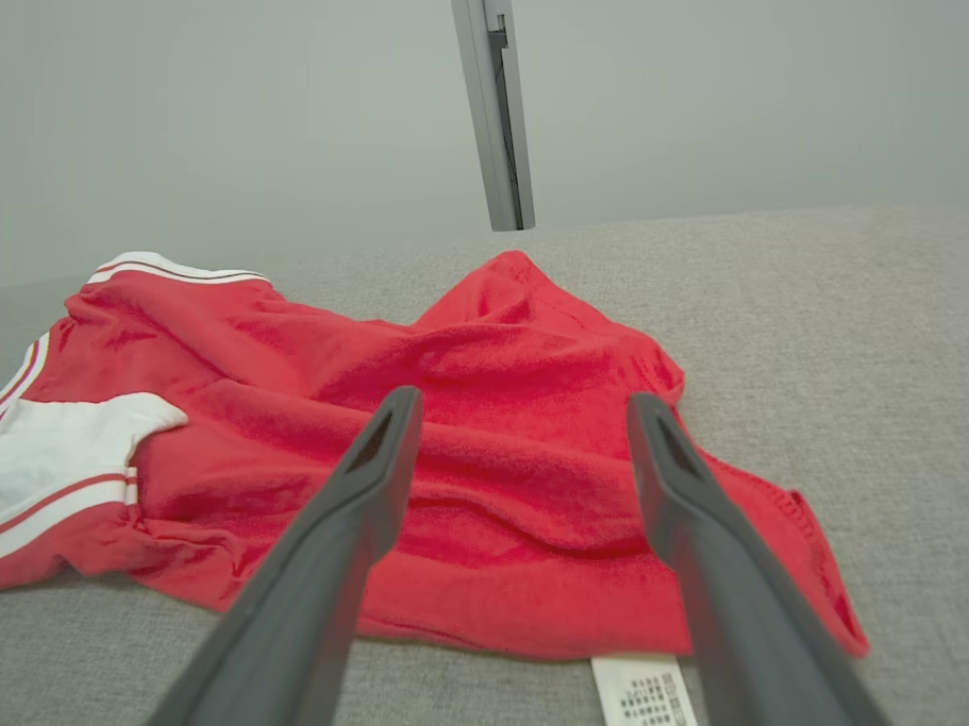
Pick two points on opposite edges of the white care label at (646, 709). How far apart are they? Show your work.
Physical span: about 2.5 cm
Opposite edges: (604, 719), (689, 699)
Span in the image = sqrt((689 - 604)^2 + (719 - 699)^2) = 87 px
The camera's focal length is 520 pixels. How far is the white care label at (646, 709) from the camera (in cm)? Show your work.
Depth = focal length * physical span / span in the image = 520 * 2.5 / 87 = 14.9 cm
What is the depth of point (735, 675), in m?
0.06
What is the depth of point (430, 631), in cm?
15.8
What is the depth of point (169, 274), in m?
0.35
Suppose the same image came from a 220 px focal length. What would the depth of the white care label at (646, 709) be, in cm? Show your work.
Depth = focal length * physical span / span in the image = 220 * 2.5 / 87 = 6.3 cm
